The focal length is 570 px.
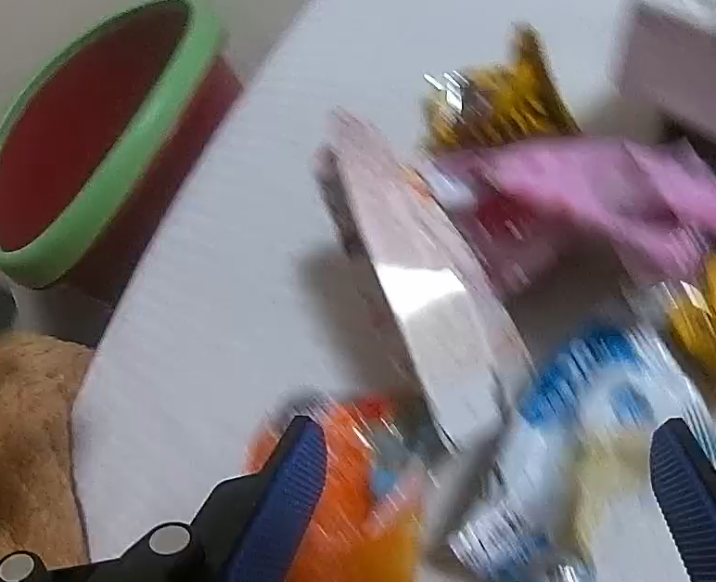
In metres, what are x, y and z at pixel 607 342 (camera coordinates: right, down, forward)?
(0.075, 0.016, 0.160)

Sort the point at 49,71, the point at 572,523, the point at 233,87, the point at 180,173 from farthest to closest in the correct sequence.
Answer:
the point at 49,71 → the point at 233,87 → the point at 180,173 → the point at 572,523

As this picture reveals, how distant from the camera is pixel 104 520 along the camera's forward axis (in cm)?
25.1

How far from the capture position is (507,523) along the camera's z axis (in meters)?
0.152

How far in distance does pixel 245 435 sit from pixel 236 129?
0.572 feet

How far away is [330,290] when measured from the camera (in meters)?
0.246

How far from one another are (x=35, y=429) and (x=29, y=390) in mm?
22

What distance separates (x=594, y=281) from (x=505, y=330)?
5.3 centimetres

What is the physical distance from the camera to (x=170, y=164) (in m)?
0.315

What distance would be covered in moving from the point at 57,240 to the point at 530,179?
26.6cm

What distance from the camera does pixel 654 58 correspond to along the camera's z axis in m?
0.159

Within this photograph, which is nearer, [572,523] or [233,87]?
[572,523]

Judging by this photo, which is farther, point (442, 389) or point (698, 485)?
point (442, 389)

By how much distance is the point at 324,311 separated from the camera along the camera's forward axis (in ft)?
0.799

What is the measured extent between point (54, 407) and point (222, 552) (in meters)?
0.243

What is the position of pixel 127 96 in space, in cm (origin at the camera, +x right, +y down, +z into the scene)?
(-22.1, -17.4, 47.6)

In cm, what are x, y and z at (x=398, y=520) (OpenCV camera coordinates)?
(1.0, 6.7, 15.8)

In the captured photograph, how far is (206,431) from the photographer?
245 mm

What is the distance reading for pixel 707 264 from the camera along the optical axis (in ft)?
0.523

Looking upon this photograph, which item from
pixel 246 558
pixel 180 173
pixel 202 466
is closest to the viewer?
pixel 246 558

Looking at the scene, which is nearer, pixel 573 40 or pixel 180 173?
pixel 573 40

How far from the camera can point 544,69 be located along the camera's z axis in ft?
0.675
